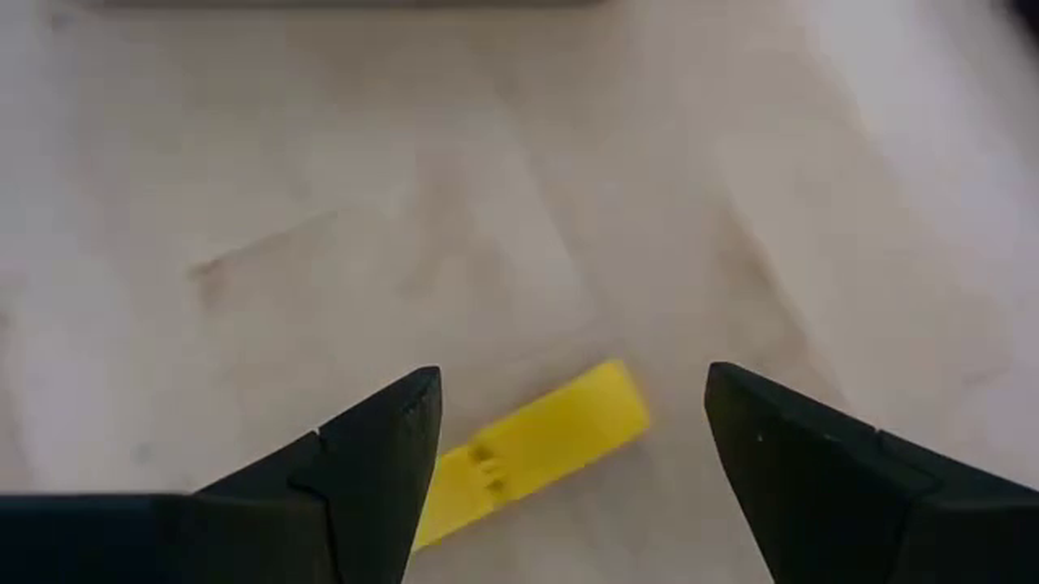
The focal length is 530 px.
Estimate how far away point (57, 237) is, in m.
0.134
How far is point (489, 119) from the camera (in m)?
0.148
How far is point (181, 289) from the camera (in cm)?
13.3
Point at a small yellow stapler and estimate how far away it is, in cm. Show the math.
Pixel: (528, 446)
Edges: (498, 421), (536, 490)
Apparent size = sqrt((536 - 498)**2 + (490 - 421)**2) = 79 px
Actual size ~ 1.8 cm
Distance = focal length * actual size / apparent size = 530 * 1.8 / 79 = 12.1 cm
